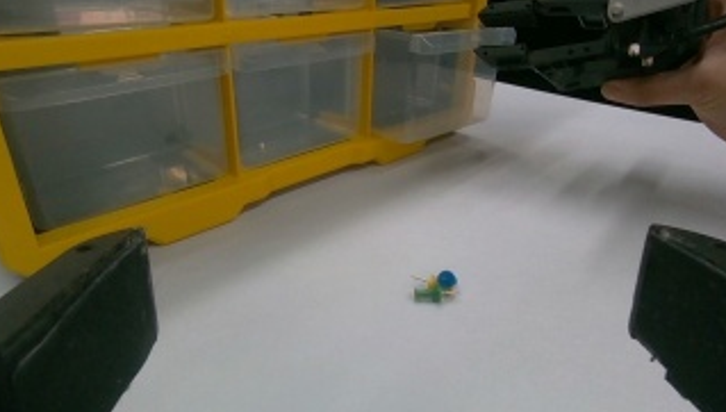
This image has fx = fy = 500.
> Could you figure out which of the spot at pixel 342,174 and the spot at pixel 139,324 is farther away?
That's the spot at pixel 342,174.
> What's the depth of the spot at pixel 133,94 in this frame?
0.259 m.
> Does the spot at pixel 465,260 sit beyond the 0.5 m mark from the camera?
No.
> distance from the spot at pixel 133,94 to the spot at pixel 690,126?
Close to 0.557 m.
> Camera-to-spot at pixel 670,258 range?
Roughly 0.087 m.
